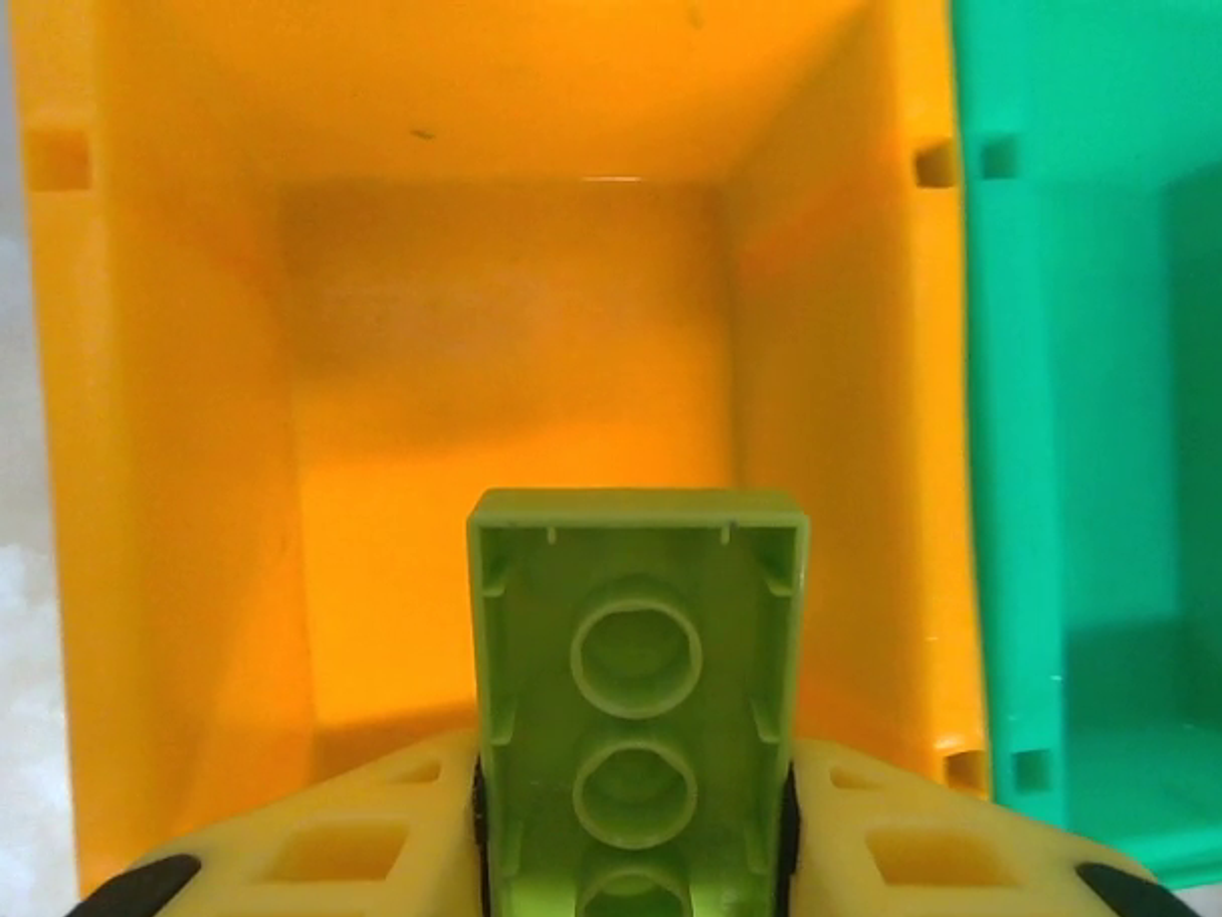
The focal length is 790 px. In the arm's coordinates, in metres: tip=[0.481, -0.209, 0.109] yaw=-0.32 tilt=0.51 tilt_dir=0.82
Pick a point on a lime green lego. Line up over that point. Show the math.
Lime green lego: at (638, 706)
Spot straight below the gripper: (636, 778)
Offset right in the image ≈ -0.003 m
Offset up in the image ≈ 0.013 m
Image right, in the arm's axes = (cos(yaw), sin(yaw)) = (cos(-0.32), sin(-0.32)) = (0.949, -0.315)
Image up, in the arm's axes = (-sin(yaw), cos(yaw)) = (0.315, 0.949)
Move = offset right × image right + offset up × image up = -0.003 × (0.949, -0.315) + 0.013 × (0.315, 0.949) = (0.001, 0.013) m
New position = tip + move = (0.481, -0.209) + (0.001, 0.013) = (0.482, -0.196) m
Distance to move = √(0.001² + 0.013²) = 0.013 m
Lined up to begin with (within 0.02 m)? 0.013 < 0.02, so yes
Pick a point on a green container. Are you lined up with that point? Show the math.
Green container: at (1094, 403)
Spot straight below the gripper: (636, 778)
Offset right in the image ≈ 0.141 m
Offset up in the image ≈ 0.058 m
Image right, in the arm's axes = (cos(yaw), sin(yaw)) = (cos(-0.32), sin(-0.32)) = (0.949, -0.315)
Image up, in the arm's axes = (-sin(yaw), cos(yaw)) = (0.315, 0.949)
Move = offset right × image right + offset up × image up = 0.141 × (0.949, -0.315) + 0.058 × (0.315, 0.949) = (0.152, 0.011) m
New position = tip + move = (0.481, -0.209) + (0.152, 0.011) = (0.633, -0.198) m
Distance to move = √(0.152² + 0.011²) = 0.152 m
Lined up (within 0.02 m)? 0.152 ≥ 0.02, so no
